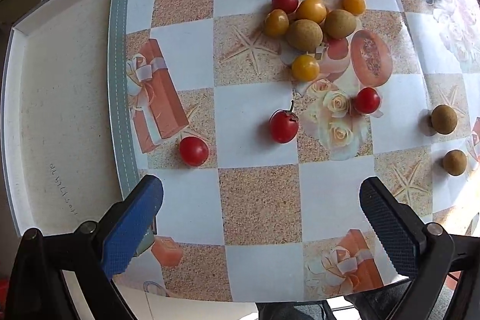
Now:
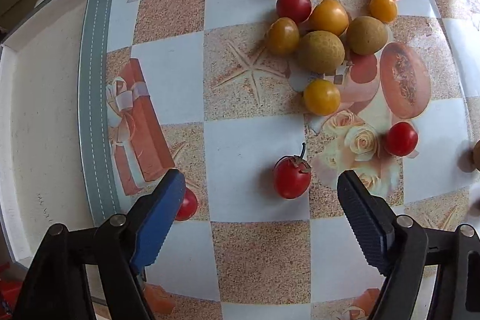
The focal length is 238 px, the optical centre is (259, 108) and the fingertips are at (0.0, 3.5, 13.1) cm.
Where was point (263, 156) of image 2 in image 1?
[261, 112]
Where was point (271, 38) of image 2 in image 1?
[267, 24]
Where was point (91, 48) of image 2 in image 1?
[116, 29]
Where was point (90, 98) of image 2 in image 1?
[115, 71]
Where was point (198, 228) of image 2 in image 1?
[207, 175]
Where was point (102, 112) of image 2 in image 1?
[124, 82]
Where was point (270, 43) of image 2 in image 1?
[266, 28]
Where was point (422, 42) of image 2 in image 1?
[386, 30]
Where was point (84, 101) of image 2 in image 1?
[112, 74]
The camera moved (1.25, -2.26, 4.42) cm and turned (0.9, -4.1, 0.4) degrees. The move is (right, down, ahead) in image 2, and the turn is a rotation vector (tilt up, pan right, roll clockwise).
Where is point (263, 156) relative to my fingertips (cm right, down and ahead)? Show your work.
Same point in image 1: (261, 112)
Lens distortion: small
Corrected for the turn = (261, 112) rotated by (-0.9, 4.1, -0.4) degrees = (278, 116)
Shift in y = 116 - 156 = -40 px
Pixels from centre = 116 - 108 = 8 px
Depth = (focal length · move down - pixels from centre · move ahead) / shift = (238 · (-2.26) - 8 · 4.42) / (-40) = (-537.88 - 35.36) / (-40) = -573.24 / (-40) = 14.3 cm
Right of the camera = (x - centre x) · depth / focal length = (263 - 259) · 14.3 / 238 = 0.2 cm
Down from the camera = (y - centre y) · depth / focal length = (156 - 108) · 14.3 / 238 = 2.9 cm
Offset = (right, down, depth) - fingertips = (0.2, 2.9, 14.3) - (0.0, 3.5, 13.1) = (0.2, -0.6, 1.2) cm
Between the fingers? maybe
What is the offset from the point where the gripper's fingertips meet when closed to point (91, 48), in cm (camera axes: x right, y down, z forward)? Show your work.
Same point in image 1: (116, 29)
Lens distortion: too large to triangulate
Estimated depth ≈ 15.2 cm
Right of the camera ≈ -13.6 cm
Down from the camera ≈ -4.9 cm
Offset = (right, down, depth) - fingertips = (-13.6, -4.9, 15.2) - (0.0, 3.5, 13.1) = (-13.6, -8.4, 2.1) cm
Between the fingers? no
